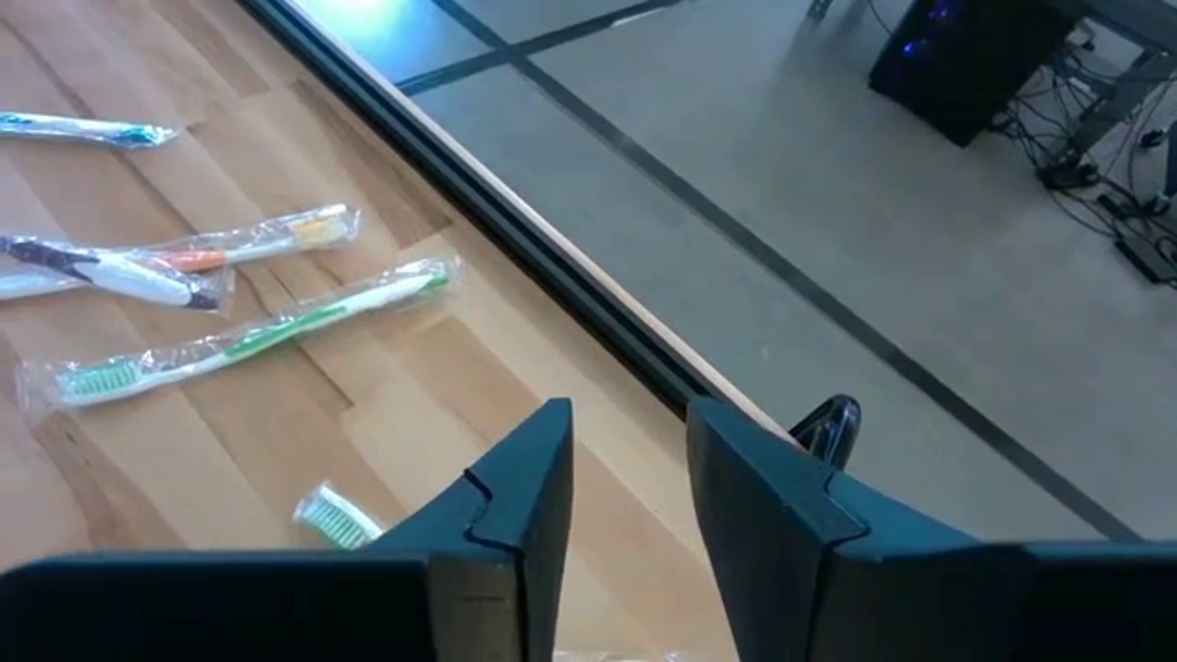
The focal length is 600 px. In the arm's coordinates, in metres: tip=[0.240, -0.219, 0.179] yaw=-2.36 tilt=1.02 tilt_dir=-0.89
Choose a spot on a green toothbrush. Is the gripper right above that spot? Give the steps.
Green toothbrush: pixel (238, 344)
Going straight down, the gripper lands at: (538, 629)
Gap right in the picture ~ -0.159 m
Gap up in the picture ~ 0.122 m
Picture right, in the arm's axes = (cos(yaw), sin(yaw)) = (cos(-2.36), sin(-2.36)) = (-0.710, -0.704)
Picture up, in the arm's axes = (-sin(yaw), cos(yaw)) = (0.704, -0.710)
Move = gap right * picture right + gap up * picture up = -0.159 * (-0.710, -0.704) + 0.122 * (0.704, -0.710) = (0.199, 0.025) m
Target = tip + move = (0.240, -0.219) + (0.199, 0.025) = (0.439, -0.194) m
Distance to move = sqrt(0.199**2 + 0.025**2) = 0.201 m
Lined up (within 0.02 m)? 0.201 >= 0.02, so no
